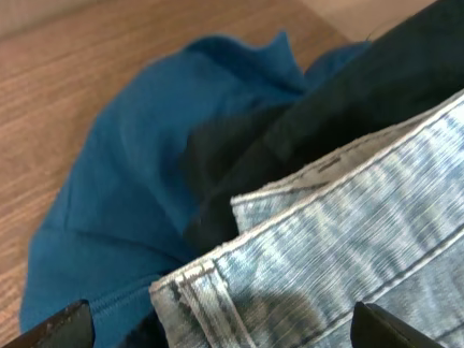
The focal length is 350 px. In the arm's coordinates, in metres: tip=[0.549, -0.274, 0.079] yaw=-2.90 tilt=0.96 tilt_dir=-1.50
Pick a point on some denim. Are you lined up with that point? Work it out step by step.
Denim: at (433, 235)
Spot straight below the gripper: (219, 324)
Gap right in the image ≈ 0.073 m
Gap up in the image ≈ 0.030 m
Image right, in the arm's axes = (cos(yaw), sin(yaw)) = (cos(-2.90), sin(-2.90)) = (-0.971, -0.239)
Image up, in the arm's axes = (-sin(yaw), cos(yaw)) = (0.239, -0.971)
Move = gap right * image right + gap up * image up = 0.073 * (-0.971, -0.239) + 0.030 * (0.239, -0.971) = (-0.064, -0.047) m
New position = tip + move = (0.549, -0.274) + (-0.064, -0.047) = (0.485, -0.321) m
Distance to move = sqrt((-0.064)^2 + (-0.047)^2) = 0.079 m
Lined up (within 0.02 m)? 0.079 >= 0.02, so no
